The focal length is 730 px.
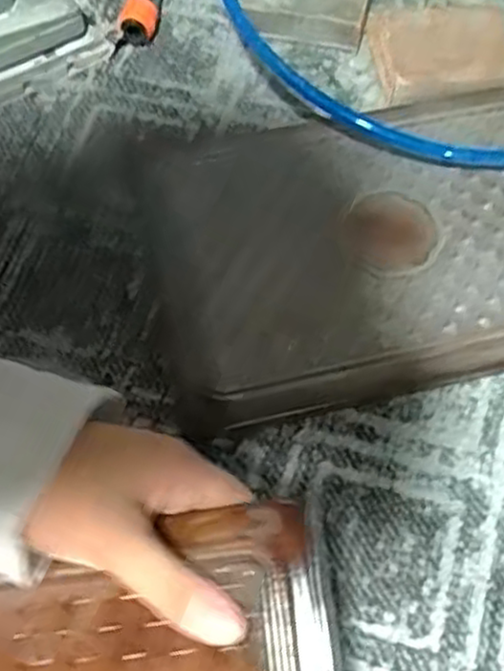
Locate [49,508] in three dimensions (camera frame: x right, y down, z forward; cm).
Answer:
(-7.9, 6.7, 28.8)

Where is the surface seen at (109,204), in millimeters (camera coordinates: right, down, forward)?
(-101, -93, 519)

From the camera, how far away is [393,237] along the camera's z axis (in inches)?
18.81

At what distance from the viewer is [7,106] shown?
0.561m

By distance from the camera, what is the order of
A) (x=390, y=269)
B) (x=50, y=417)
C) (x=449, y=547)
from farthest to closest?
(x=390, y=269)
(x=449, y=547)
(x=50, y=417)

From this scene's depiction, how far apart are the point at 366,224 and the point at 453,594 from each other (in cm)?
23.0

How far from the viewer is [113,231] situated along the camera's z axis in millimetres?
510

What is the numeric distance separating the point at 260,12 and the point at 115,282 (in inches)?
9.84

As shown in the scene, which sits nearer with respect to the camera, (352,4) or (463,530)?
(463,530)

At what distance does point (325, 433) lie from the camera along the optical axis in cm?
44.2

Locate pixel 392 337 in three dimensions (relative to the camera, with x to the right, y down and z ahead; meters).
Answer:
(0.085, 0.001, 0.445)

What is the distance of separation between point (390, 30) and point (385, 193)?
14.1 centimetres

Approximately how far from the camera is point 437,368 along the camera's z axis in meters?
0.439

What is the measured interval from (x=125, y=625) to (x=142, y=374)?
18.6 centimetres

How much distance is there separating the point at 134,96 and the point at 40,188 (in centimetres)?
10.8

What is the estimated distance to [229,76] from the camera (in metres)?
0.575

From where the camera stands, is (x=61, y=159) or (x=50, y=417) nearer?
(x=50, y=417)

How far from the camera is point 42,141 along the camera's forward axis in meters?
0.549

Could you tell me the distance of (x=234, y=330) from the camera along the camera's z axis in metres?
0.436

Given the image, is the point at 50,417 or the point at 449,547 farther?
the point at 449,547

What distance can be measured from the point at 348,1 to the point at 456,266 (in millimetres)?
246

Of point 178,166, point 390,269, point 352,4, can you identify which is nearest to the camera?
point 390,269

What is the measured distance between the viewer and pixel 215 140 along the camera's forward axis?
1.742ft
